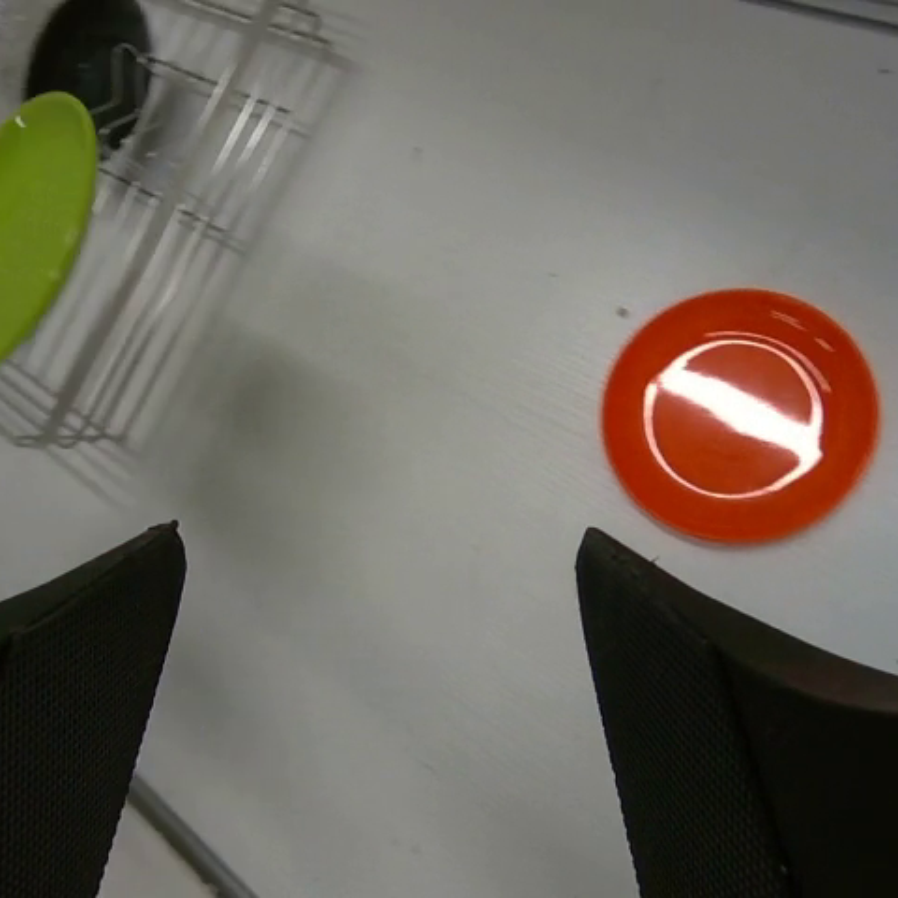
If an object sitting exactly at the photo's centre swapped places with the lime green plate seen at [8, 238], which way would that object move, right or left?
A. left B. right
A.
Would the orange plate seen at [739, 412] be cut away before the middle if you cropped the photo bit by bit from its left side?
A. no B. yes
A.
